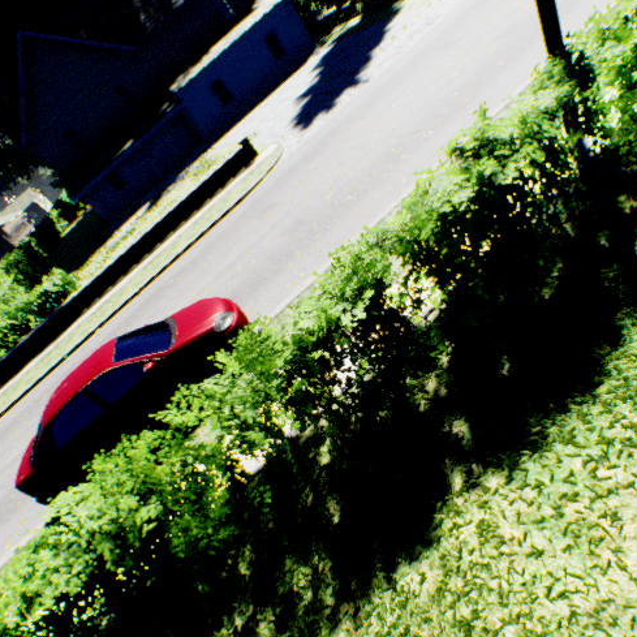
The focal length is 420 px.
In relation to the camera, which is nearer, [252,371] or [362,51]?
[252,371]

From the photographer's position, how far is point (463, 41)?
13.5m

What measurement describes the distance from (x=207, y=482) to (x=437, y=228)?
3642mm

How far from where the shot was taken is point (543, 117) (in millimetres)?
4690

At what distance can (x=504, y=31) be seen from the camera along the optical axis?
468 inches

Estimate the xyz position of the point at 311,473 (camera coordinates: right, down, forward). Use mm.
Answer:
(-68, 1982, 5149)

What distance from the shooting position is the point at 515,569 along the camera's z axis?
315 cm

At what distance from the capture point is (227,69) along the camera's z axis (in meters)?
31.1

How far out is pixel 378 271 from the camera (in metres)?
4.25

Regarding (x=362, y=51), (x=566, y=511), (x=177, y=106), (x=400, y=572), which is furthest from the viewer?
(x=177, y=106)

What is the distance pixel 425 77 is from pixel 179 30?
27929 millimetres

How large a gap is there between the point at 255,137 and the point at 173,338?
17965 millimetres

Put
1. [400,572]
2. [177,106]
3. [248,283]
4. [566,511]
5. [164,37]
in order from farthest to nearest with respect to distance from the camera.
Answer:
1. [164,37]
2. [177,106]
3. [248,283]
4. [400,572]
5. [566,511]

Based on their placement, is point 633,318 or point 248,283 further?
point 248,283

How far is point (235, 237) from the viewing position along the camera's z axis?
13.7 metres

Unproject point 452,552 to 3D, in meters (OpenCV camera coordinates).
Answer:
(1.24, 2.16, 3.55)

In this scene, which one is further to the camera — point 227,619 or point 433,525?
point 227,619

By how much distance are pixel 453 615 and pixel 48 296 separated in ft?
66.1

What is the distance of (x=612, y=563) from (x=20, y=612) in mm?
5324

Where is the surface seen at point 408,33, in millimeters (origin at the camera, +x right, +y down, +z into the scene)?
(3842, -11746, 18287)

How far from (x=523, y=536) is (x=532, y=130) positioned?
400 cm

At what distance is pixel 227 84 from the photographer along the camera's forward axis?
103ft

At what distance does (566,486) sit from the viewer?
3.33m
